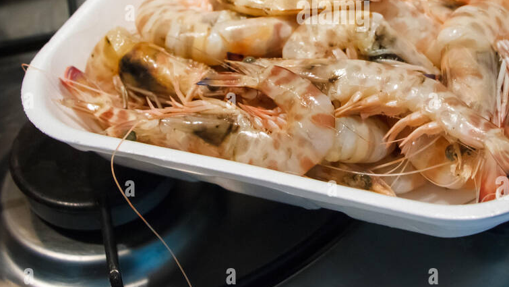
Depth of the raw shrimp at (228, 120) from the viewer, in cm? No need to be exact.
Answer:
34 cm
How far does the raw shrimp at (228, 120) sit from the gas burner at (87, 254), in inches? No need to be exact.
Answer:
3 in
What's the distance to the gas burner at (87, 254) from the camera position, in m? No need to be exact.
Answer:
0.35 m
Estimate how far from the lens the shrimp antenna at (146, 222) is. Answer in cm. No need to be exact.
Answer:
33 cm
